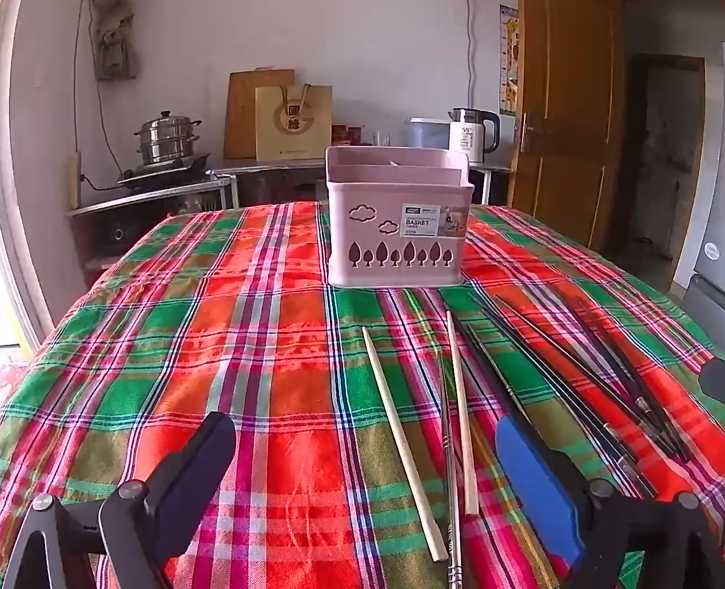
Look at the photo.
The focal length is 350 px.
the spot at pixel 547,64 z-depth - 113 cm
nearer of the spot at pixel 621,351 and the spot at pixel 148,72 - the spot at pixel 621,351
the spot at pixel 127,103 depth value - 126 cm
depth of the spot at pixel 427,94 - 154 cm
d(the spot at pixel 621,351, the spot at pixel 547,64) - 149 cm
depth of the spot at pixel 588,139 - 136 cm
